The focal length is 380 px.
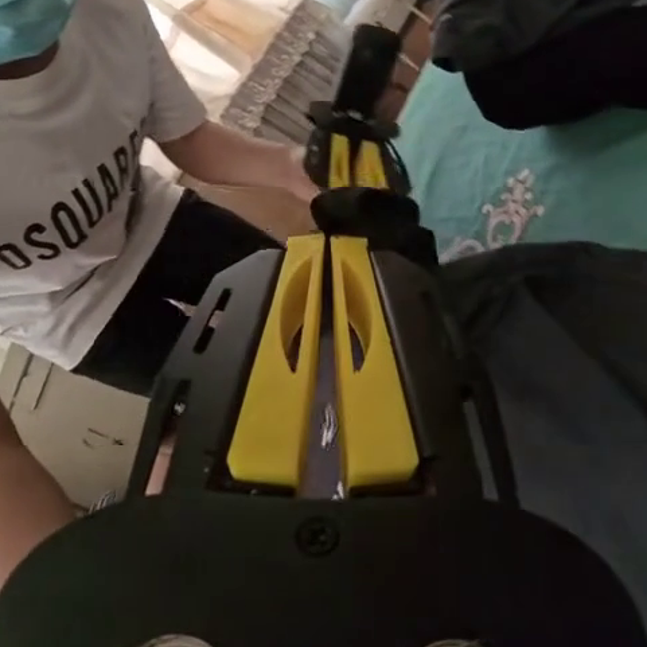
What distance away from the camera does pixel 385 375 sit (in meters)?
0.080

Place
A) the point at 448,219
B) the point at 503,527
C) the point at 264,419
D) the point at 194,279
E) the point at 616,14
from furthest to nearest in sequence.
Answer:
1. the point at 194,279
2. the point at 448,219
3. the point at 616,14
4. the point at 264,419
5. the point at 503,527

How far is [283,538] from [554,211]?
13.72 inches

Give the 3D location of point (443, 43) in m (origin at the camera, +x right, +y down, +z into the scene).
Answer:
(0.110, -0.240, 0.262)

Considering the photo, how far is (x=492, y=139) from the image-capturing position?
386 mm

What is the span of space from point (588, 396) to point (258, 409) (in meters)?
0.241

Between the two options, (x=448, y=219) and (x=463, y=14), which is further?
(x=448, y=219)

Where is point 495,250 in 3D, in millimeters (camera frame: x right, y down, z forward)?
(150, -58, 305)

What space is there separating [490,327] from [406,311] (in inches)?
9.38

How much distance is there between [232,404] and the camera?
7.4cm

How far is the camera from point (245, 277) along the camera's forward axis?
9.9cm

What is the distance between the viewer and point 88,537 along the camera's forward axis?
0.048 metres

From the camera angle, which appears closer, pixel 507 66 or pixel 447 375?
pixel 447 375

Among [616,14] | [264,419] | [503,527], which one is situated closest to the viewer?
[503,527]

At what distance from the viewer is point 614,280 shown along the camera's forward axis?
0.224 m

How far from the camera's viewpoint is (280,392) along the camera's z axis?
0.077m

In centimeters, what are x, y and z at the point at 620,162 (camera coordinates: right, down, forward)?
(25.3, -12.1, 24.1)

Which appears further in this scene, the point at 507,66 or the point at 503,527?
the point at 507,66

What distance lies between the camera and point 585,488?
0.200m

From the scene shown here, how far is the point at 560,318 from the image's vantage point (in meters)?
0.253

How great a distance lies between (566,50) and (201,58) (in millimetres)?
2531

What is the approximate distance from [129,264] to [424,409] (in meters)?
0.679

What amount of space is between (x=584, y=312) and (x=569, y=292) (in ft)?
0.068
